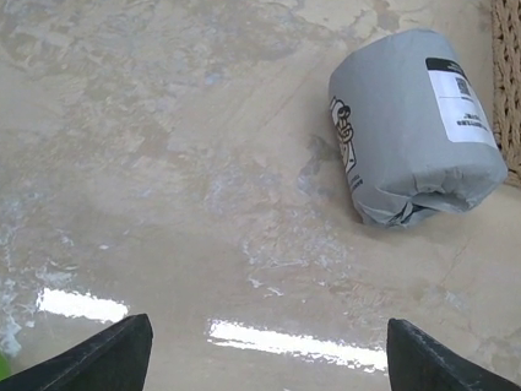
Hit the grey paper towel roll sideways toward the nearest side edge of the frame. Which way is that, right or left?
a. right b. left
a. right

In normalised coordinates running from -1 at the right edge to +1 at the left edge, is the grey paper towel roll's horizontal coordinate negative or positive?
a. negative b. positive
a. negative

